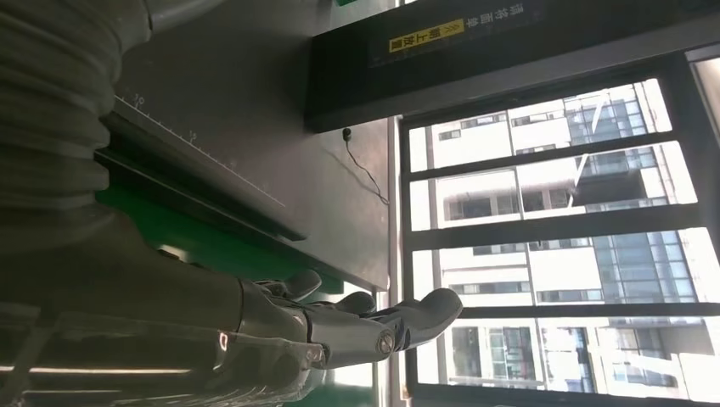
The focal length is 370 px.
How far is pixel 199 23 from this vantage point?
12.92 inches

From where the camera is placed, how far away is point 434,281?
271.4cm

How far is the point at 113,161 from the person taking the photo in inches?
11.39
